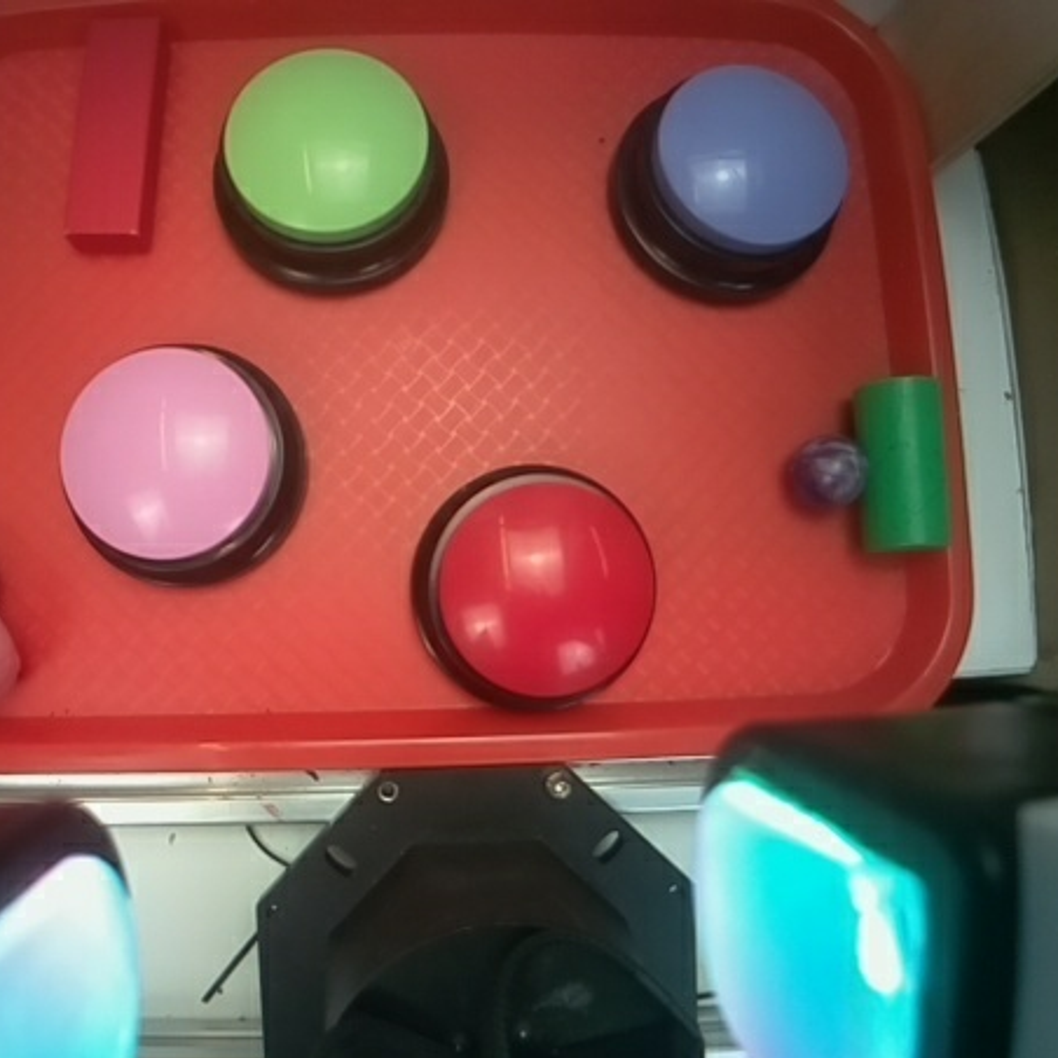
The span of the ball from edge to edge is 26 millimeters.
Straight-line distance, the cylinder at pixel [904, 464] to the purple button at pixel [745, 146]: 126 millimeters.
